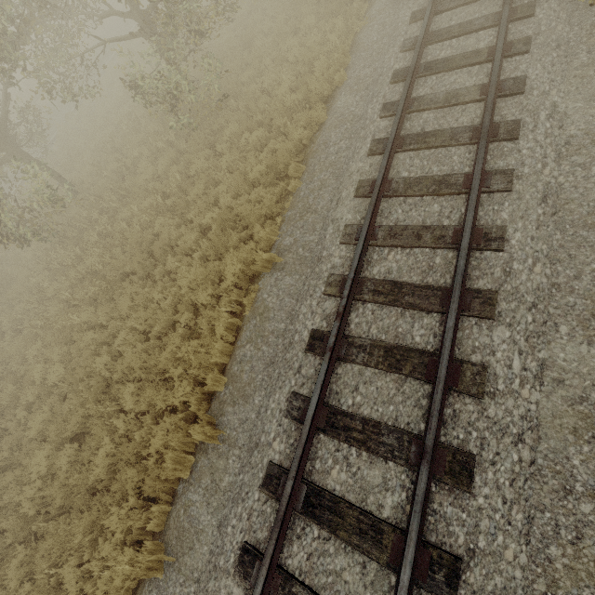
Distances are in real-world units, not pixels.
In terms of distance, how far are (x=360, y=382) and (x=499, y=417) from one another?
5.53 feet

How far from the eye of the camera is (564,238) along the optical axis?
4074mm

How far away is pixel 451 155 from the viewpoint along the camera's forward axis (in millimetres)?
5203

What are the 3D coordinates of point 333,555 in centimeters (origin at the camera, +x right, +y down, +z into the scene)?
(44, 314, 362)

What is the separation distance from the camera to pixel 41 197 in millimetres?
9117

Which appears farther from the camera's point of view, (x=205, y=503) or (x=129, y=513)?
(x=129, y=513)

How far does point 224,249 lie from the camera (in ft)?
24.5

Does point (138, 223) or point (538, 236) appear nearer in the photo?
point (538, 236)

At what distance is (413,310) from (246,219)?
473cm

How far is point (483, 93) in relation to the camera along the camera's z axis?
5371mm

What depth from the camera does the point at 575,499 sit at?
121 inches

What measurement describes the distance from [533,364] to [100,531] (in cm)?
807

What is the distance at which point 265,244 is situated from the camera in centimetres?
687

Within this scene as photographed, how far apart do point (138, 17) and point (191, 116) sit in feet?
10.0

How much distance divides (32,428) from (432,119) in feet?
38.7

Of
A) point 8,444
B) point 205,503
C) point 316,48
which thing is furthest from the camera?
point 316,48

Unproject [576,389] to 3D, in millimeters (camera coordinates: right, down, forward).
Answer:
(3193, 1047, 3400)

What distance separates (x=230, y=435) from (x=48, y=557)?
13.8 feet

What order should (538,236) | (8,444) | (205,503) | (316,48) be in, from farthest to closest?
1. (316,48)
2. (8,444)
3. (205,503)
4. (538,236)

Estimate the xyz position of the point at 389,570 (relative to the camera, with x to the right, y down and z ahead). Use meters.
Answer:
(1.03, 3.07, 3.35)

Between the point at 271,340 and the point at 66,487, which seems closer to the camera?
the point at 271,340

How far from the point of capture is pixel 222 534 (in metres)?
4.34

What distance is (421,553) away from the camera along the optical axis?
3238 millimetres
